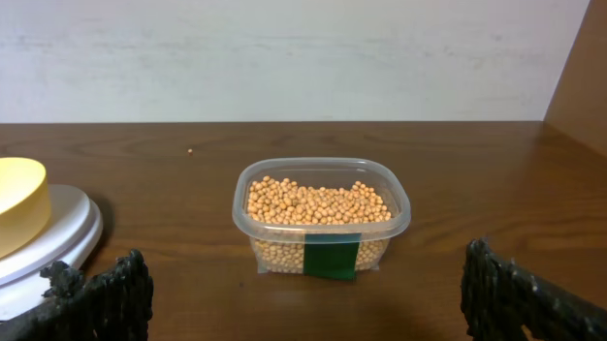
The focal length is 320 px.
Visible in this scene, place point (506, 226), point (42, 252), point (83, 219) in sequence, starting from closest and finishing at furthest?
point (42, 252), point (83, 219), point (506, 226)

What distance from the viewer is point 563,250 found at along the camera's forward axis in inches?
13.47

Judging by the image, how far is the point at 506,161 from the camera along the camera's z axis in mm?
509

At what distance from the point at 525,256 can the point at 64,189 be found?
51.0cm

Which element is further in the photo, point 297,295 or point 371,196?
point 371,196

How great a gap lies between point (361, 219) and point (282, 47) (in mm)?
382

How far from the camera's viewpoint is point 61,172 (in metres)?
0.447

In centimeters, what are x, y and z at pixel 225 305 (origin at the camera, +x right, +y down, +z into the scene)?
(-6.9, 11.9, 27.4)

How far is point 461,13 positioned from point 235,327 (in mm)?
595

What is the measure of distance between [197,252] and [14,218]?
15.3 centimetres

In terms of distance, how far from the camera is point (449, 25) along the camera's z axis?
554 millimetres

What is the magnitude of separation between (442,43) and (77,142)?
0.666 metres

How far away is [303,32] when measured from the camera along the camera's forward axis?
21.32 inches

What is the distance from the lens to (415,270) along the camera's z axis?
0.313 metres

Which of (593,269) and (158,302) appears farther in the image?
(593,269)

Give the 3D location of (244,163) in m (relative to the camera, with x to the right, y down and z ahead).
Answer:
(-0.090, -0.011, 0.481)

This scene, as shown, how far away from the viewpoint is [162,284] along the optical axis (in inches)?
11.44

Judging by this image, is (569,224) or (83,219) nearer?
(83,219)

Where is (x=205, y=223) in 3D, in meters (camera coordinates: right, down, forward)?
(-0.115, 0.062, 0.364)

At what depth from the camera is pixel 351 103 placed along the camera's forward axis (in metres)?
0.615

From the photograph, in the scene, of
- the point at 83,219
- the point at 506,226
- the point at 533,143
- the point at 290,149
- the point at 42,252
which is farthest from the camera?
the point at 533,143

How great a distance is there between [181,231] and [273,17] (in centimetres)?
37.9

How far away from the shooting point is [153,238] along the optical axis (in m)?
0.340
